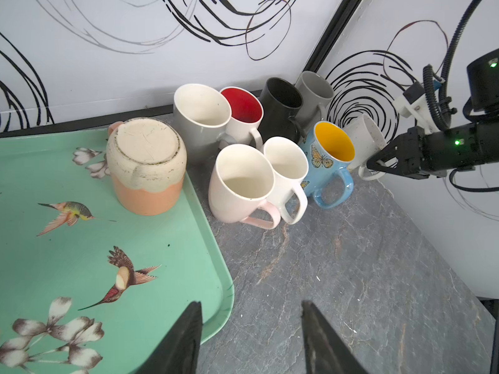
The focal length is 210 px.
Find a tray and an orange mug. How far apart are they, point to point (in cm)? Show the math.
Tray: pixel (32, 271), depth ≈ 22.2 cm
Orange mug: pixel (145, 145), depth ≈ 23.7 cm
Offset in the image plane ≈ 17.1 cm
Depth offset = 23.7 - 22.2 = 1.5 cm
Total distance = √(offset in the image plane² + depth offset²) = √(17.1² + 1.5²) = 17.2 cm
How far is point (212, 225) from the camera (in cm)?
32.7
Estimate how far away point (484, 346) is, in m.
0.419
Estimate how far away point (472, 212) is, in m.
0.482
